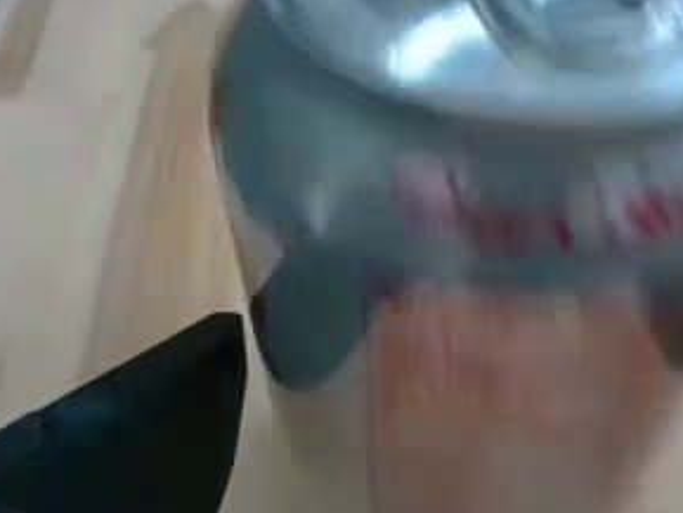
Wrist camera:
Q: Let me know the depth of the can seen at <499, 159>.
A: 0.068 metres
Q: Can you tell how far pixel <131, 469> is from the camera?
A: 0.077 metres
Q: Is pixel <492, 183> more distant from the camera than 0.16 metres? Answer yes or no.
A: No
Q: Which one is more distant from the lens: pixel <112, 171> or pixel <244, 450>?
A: Pixel <112, 171>
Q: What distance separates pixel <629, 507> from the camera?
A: 0.156 metres
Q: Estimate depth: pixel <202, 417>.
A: 0.092 metres
